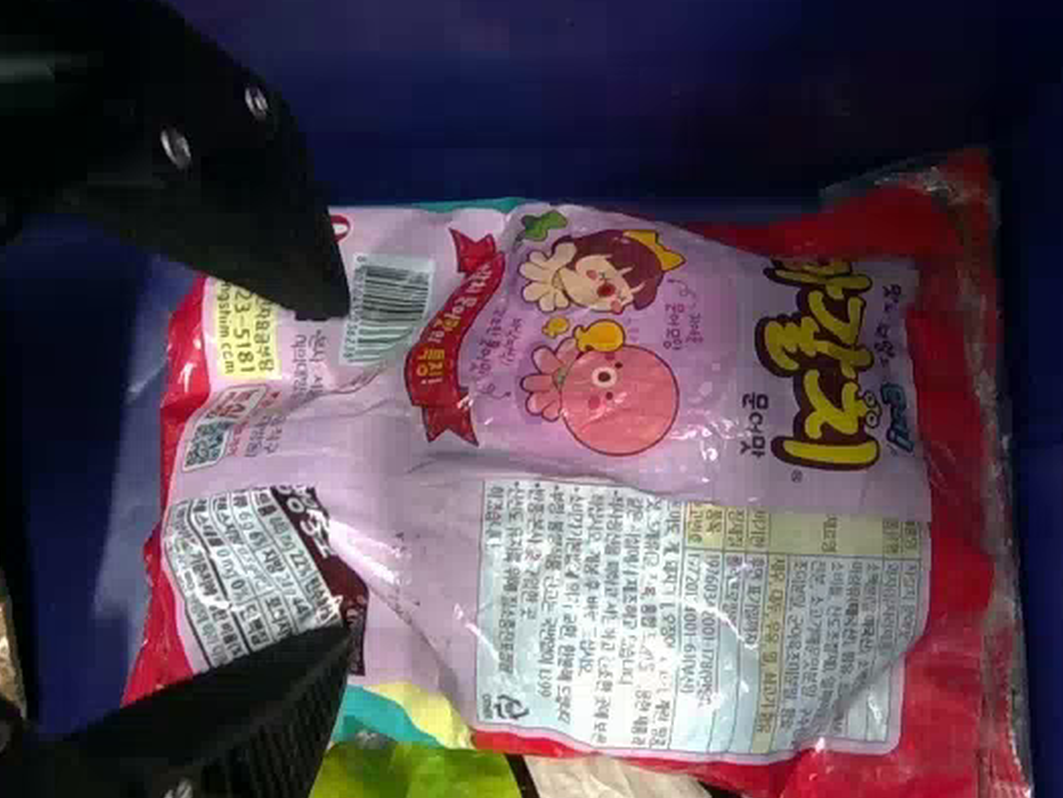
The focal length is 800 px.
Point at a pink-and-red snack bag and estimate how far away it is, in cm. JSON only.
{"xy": [635, 488], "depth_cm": 18.5}
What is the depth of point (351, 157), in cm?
22.7
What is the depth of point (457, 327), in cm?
19.6
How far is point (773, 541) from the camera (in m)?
0.19
